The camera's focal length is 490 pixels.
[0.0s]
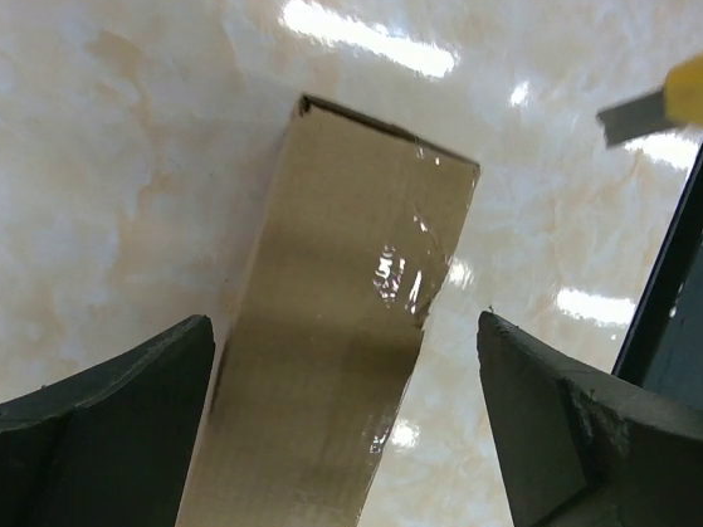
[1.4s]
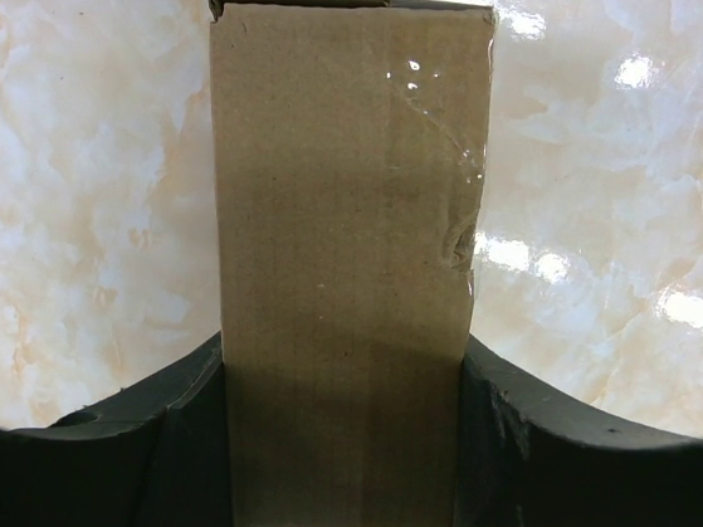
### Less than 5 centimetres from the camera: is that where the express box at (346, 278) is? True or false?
false

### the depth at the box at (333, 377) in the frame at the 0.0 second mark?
13.7 centimetres

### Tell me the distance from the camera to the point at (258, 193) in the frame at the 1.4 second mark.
9.5 centimetres

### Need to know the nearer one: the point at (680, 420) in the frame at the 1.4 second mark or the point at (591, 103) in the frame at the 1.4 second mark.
the point at (591, 103) in the frame at the 1.4 second mark

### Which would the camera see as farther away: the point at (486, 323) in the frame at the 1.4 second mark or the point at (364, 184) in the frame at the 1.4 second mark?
the point at (486, 323) in the frame at the 1.4 second mark

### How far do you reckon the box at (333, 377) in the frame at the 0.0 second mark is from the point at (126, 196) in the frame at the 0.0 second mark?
12.6 centimetres

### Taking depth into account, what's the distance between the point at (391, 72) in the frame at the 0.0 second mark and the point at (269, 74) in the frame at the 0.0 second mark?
5.3 centimetres

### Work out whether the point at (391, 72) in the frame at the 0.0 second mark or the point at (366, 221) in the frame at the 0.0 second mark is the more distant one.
the point at (391, 72) in the frame at the 0.0 second mark

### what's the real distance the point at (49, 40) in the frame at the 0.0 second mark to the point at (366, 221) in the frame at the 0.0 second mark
15.3 centimetres

